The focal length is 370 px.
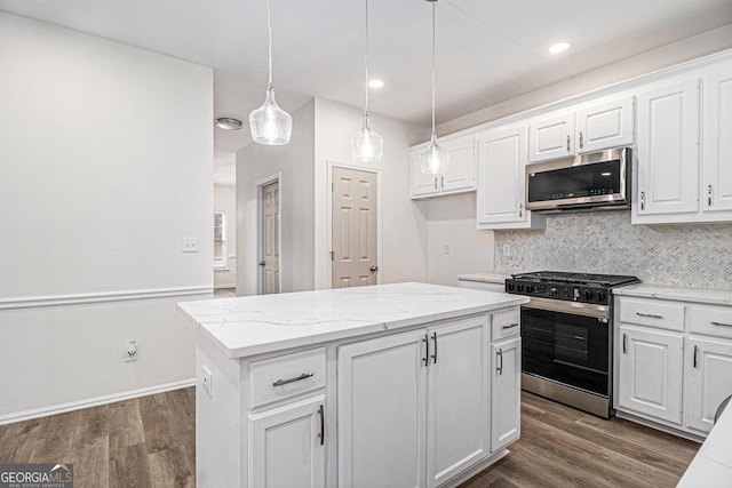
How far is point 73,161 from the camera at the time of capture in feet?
8.87

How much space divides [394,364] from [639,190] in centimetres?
235

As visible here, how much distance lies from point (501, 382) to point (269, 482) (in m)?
1.30

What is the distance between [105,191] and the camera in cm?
282

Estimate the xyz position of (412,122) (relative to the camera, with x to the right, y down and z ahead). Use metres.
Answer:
(0.59, -1.53, 4.73)

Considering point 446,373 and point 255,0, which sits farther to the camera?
point 255,0

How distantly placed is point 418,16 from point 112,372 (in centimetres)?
342

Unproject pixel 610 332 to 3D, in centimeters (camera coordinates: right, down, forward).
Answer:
(168, 61, 258)

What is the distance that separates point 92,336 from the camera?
2.81 metres

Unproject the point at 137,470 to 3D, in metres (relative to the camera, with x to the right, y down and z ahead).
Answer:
(-1.22, 1.21, 2.01)

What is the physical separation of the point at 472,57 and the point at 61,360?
389 centimetres

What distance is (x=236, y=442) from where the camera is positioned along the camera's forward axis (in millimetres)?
1218

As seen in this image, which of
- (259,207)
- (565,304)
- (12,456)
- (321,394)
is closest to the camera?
(321,394)

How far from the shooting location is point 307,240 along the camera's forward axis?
13.4 ft

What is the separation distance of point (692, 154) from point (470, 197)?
2045 mm

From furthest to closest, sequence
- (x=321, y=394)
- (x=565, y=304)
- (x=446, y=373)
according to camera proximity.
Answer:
1. (x=565, y=304)
2. (x=446, y=373)
3. (x=321, y=394)

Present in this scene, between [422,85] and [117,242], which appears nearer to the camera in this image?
[117,242]

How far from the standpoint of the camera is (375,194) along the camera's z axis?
4355 millimetres

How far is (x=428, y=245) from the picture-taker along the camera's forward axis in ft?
15.8

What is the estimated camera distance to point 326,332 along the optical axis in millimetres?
1358

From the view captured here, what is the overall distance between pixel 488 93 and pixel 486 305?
2743mm

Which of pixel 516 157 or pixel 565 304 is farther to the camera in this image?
pixel 516 157

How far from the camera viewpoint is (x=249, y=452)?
3.93 ft
